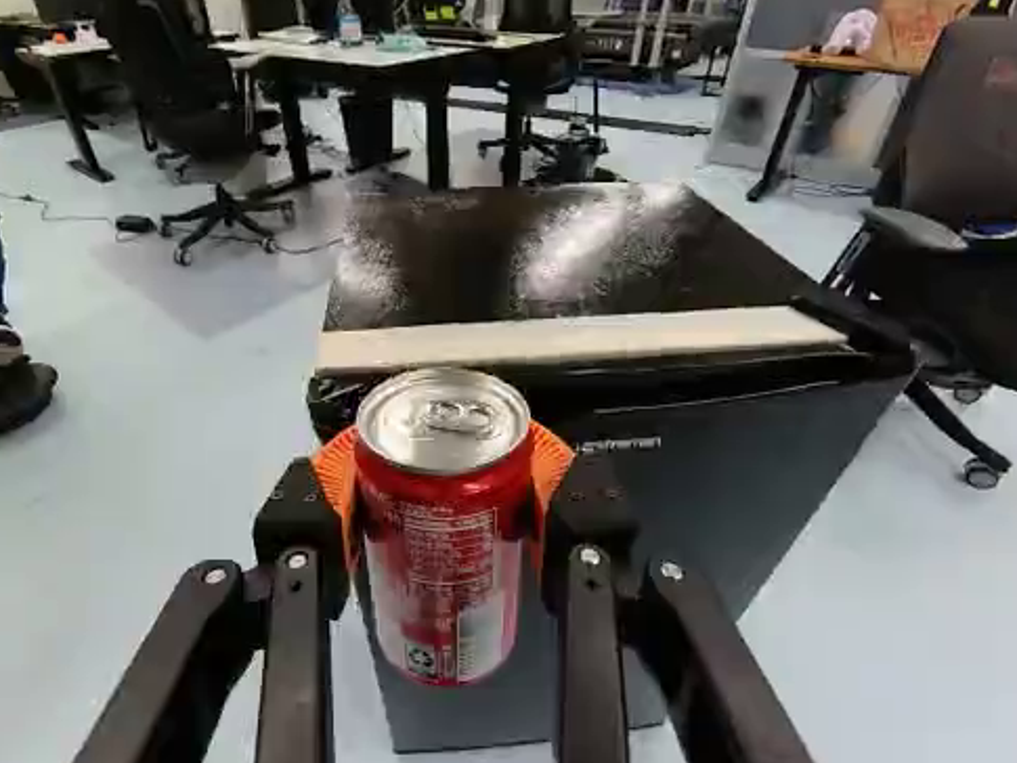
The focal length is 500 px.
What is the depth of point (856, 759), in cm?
80.8
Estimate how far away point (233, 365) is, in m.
1.664
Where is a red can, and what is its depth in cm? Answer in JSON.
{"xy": [441, 432], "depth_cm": 15.2}
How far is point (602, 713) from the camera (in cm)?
9.2
